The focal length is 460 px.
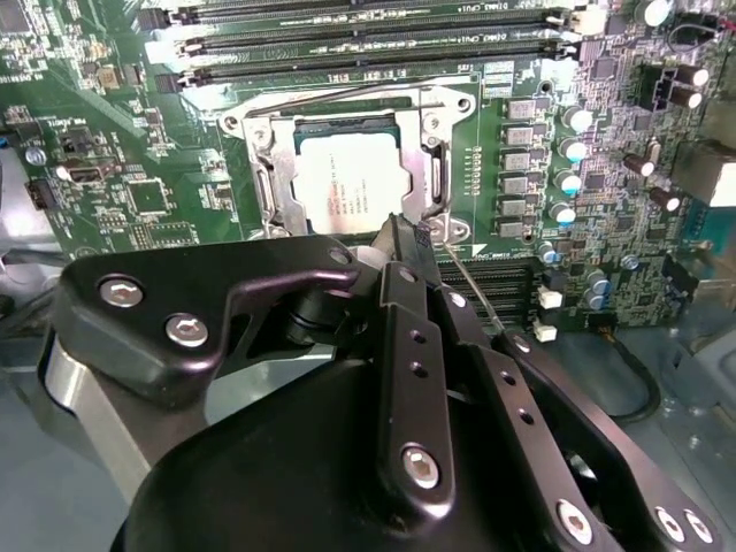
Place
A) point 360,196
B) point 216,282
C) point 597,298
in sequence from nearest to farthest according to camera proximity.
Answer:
point 216,282, point 360,196, point 597,298

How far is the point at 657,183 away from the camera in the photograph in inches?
7.72

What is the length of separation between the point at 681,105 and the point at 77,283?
204mm

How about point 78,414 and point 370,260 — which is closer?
point 78,414

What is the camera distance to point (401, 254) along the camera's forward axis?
0.135 m

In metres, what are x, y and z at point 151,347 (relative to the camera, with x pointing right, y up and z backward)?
(-0.031, -0.011, -0.066)

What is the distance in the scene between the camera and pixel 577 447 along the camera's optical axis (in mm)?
97

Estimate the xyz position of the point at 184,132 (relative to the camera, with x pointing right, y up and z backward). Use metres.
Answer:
(-0.076, 0.058, -0.188)

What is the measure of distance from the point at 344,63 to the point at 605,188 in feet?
0.405

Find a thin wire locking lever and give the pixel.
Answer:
[473,284]

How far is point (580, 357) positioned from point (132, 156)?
0.228 metres

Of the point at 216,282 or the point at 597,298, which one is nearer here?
the point at 216,282

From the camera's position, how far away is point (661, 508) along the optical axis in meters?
0.080

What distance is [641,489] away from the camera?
0.082 m

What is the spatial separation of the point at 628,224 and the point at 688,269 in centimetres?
3.2

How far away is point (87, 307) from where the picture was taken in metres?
0.067

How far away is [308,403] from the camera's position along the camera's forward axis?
0.244ft

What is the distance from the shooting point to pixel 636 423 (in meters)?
0.188

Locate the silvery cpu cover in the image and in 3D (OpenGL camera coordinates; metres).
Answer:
[436,184], at (0.030, 0.038, -0.194)
